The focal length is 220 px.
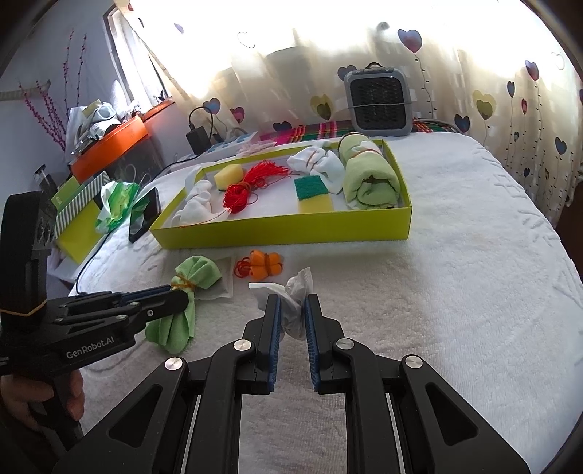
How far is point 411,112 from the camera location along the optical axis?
0.301m

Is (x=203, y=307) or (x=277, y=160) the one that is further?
(x=277, y=160)

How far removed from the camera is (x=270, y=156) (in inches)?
11.67

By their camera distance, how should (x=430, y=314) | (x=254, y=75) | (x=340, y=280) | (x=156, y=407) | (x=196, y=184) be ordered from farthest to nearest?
(x=254, y=75) > (x=196, y=184) > (x=340, y=280) > (x=430, y=314) > (x=156, y=407)

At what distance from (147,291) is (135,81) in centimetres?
81.3

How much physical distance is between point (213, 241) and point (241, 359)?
0.547 feet

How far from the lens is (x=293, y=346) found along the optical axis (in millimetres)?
136

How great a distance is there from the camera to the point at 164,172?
0.564 meters

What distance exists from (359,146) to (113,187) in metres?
0.545

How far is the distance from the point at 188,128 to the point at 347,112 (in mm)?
452

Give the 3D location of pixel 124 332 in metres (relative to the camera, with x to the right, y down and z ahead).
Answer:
(-0.093, 0.050, 0.094)

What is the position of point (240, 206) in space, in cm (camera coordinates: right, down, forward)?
(-5.7, -4.5, 25.4)

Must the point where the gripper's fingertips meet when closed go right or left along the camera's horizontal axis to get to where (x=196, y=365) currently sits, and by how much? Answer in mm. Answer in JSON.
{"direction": "left", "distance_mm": 36}

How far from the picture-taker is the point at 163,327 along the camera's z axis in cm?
14.8

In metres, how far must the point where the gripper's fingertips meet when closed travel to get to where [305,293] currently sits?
0.013

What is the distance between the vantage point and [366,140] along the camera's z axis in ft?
0.723

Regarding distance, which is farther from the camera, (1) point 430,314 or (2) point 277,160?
(2) point 277,160

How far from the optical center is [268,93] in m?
0.441

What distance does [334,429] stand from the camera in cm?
9.1

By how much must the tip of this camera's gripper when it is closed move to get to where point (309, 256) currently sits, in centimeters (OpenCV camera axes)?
(1.5, -2.6, 5.8)

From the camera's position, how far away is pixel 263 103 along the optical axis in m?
0.468

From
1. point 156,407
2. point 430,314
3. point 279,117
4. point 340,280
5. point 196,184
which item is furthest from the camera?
point 279,117

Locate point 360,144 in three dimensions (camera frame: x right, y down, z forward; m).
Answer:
(0.076, -0.107, 0.214)

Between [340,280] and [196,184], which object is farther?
[196,184]

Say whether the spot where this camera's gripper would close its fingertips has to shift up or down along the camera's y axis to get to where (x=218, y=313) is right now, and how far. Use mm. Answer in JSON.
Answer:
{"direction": "down", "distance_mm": 20}

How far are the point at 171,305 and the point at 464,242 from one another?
24.5 centimetres

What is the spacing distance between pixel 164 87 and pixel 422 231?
752mm
